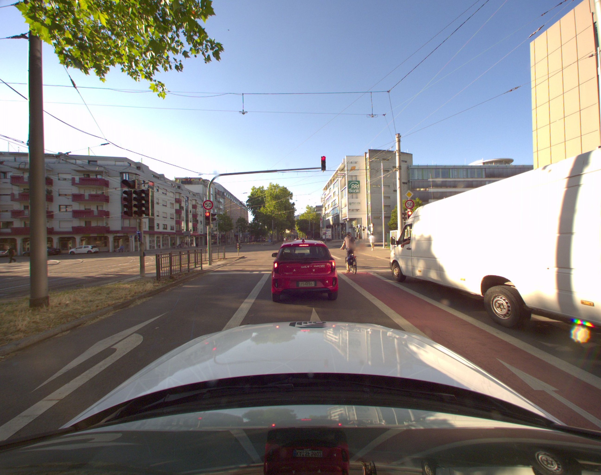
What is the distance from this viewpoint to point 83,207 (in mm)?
40085

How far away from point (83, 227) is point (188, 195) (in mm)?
30697

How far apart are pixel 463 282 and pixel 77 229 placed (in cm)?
5427

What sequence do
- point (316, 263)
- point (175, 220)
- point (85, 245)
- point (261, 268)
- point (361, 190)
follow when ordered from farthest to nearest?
point (361, 190)
point (175, 220)
point (85, 245)
point (261, 268)
point (316, 263)

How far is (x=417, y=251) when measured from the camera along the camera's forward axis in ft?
21.2

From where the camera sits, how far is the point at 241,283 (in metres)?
7.73

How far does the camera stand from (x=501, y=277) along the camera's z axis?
3940mm

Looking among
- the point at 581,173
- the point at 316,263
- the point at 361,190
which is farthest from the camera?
the point at 361,190

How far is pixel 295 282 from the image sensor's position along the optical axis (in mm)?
5069

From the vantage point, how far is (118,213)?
135ft

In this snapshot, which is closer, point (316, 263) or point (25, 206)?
point (316, 263)

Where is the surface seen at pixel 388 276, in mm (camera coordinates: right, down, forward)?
(3329, 1562, 8889)

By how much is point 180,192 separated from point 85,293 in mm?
64782

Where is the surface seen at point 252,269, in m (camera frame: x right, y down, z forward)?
(-2.58, 1.64, 11.19)

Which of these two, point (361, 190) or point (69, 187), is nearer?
point (69, 187)

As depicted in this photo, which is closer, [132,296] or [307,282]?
[307,282]

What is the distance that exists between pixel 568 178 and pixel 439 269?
2.95m

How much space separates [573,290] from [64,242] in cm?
6277

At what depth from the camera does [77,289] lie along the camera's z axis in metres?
7.07

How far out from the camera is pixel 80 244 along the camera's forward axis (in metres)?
40.1

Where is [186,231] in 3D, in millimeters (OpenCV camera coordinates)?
(-34144, -1416, 64993)

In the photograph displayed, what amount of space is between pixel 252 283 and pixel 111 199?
4786 centimetres

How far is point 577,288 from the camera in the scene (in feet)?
9.23
